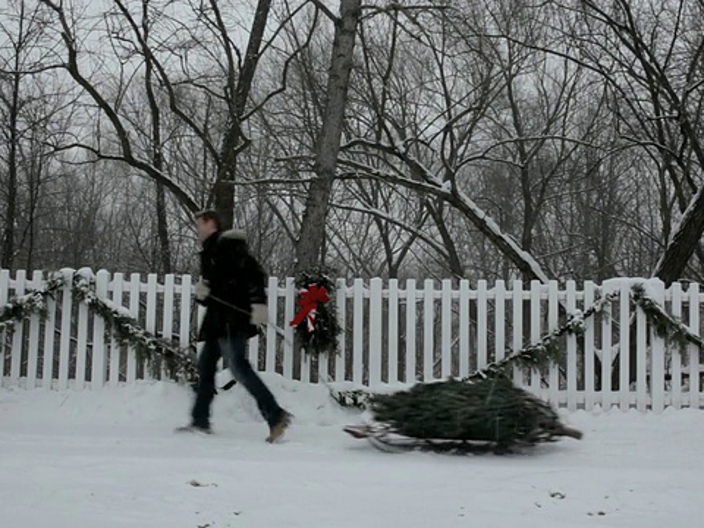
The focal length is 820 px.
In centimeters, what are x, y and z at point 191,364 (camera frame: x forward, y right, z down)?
(781, -152, 95)

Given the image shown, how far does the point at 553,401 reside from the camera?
7.76 metres

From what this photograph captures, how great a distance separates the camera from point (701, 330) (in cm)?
837

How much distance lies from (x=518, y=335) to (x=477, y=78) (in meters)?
8.60

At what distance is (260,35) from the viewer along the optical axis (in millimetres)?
14922

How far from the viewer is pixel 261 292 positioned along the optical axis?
6.53 m

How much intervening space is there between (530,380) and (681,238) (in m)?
4.97

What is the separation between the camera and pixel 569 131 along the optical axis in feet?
60.6

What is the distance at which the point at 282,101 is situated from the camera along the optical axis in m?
17.9

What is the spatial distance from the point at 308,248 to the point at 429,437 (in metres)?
3.59

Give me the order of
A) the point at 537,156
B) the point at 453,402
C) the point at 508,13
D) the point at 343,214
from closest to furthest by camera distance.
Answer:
the point at 453,402
the point at 508,13
the point at 537,156
the point at 343,214

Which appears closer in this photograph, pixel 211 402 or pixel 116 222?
pixel 211 402

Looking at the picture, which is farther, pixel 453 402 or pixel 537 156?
pixel 537 156

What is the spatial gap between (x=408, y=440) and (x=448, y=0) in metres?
6.39

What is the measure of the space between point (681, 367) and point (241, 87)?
378 inches

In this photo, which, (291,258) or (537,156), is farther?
(291,258)

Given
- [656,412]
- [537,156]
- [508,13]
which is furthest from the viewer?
[537,156]

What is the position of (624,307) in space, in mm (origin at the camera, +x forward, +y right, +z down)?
(7772, 2629, 418)

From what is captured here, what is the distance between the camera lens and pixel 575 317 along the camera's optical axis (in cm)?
772

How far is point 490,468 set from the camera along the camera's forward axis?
5.49 metres

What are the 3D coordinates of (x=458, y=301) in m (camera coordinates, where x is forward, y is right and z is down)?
(8.54, 1.12, 0.39)

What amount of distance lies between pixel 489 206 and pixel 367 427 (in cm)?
1682

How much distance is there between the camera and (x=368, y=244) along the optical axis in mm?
26017
